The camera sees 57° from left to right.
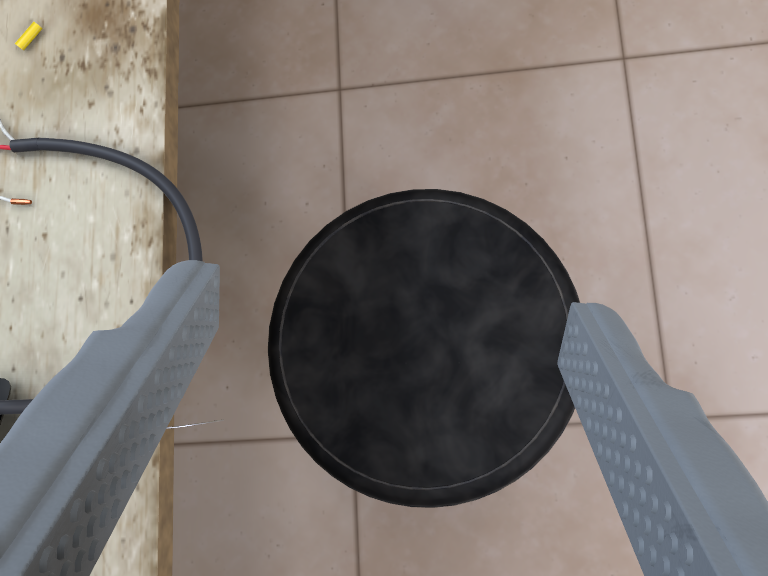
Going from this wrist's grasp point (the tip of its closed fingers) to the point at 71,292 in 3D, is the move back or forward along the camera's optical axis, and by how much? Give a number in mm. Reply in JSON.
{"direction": "forward", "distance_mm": 329}

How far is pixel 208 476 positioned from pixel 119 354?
1132mm

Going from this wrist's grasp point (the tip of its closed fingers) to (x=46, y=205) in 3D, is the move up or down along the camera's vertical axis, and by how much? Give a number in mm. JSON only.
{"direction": "up", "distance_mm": 66}

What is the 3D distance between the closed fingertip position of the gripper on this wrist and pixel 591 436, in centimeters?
5.3

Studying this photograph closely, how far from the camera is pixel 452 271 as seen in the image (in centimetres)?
73.7

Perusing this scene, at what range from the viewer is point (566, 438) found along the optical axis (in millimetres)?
1121

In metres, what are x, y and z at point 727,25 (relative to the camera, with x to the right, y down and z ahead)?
(0.588, -0.449, 1.223)

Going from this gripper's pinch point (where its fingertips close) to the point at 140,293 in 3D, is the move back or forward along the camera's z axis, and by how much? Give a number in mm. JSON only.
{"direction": "forward", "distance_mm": 322}

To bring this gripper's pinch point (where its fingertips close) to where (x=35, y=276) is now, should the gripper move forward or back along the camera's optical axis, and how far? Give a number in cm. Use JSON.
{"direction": "forward", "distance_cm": 33.5}

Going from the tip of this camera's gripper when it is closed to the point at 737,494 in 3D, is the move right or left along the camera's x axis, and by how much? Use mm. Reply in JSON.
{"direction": "right", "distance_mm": 49}

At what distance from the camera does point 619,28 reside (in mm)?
1247

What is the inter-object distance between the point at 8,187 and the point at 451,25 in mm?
955

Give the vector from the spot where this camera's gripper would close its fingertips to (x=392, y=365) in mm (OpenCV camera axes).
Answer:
(7, 72, 557)

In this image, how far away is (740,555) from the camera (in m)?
0.09

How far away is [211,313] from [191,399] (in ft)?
3.64

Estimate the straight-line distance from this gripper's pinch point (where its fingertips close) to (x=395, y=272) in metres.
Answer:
0.58

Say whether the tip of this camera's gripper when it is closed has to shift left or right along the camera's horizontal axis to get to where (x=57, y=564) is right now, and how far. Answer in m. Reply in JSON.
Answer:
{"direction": "left", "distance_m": 0.042}

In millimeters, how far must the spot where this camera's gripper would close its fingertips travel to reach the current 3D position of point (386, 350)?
563

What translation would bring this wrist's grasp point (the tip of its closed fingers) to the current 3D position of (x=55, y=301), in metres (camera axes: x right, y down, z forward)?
(-0.231, 0.003, 0.329)

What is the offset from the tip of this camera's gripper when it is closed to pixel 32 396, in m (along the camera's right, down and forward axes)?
(-0.241, 0.067, 0.317)
